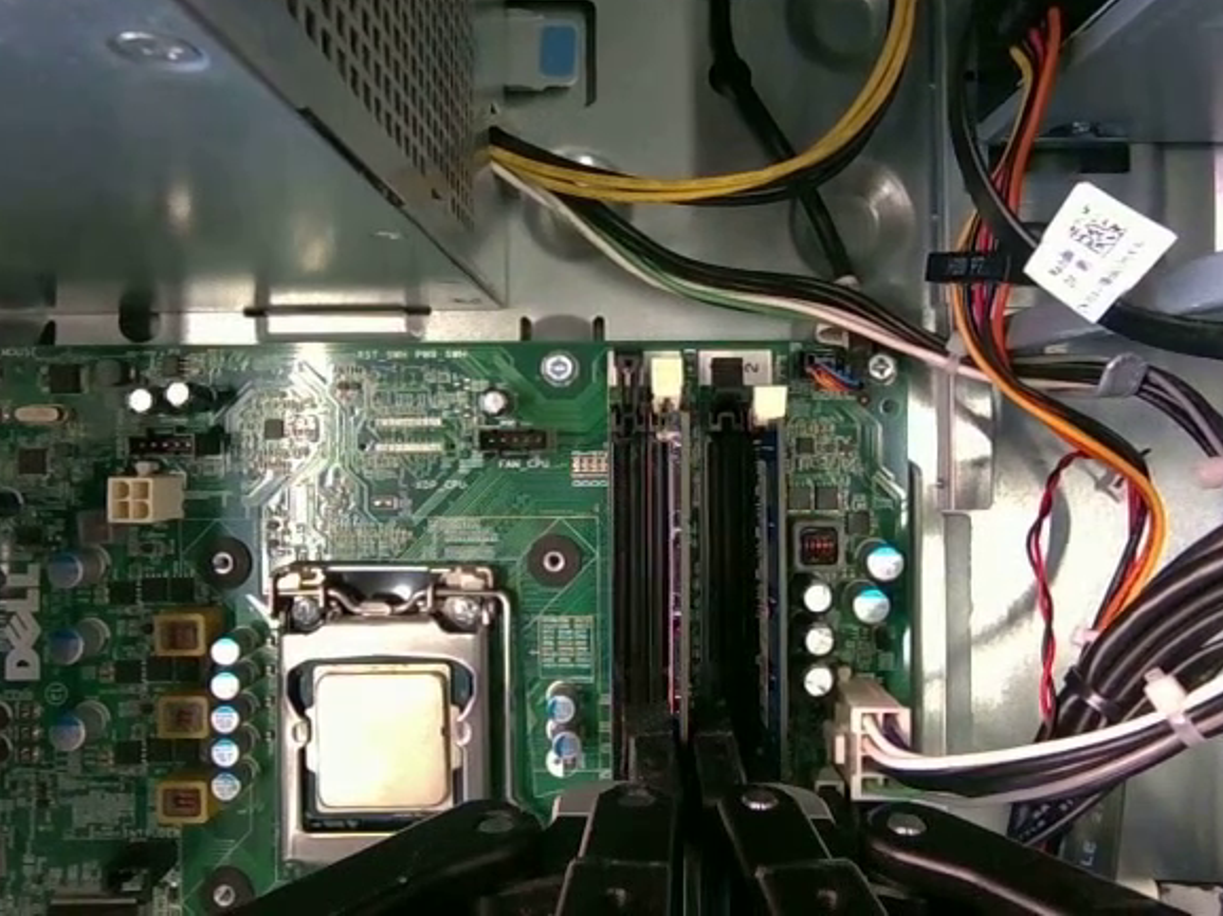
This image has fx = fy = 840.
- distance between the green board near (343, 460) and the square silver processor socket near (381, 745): 6.3 cm
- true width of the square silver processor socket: 3.1 cm
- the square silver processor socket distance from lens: 18.2 cm
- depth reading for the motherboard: 18.5 cm
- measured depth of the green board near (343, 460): 18.9 cm
